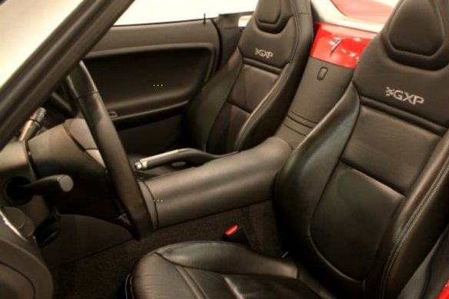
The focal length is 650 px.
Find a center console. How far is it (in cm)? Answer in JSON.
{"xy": [272, 151], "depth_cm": 182.7}
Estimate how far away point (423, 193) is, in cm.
136.5
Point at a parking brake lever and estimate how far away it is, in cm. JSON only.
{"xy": [176, 157], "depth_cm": 163.3}
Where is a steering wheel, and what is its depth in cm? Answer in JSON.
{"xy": [111, 151], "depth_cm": 126.0}
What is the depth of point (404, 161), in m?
1.444
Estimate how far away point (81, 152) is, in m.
1.317
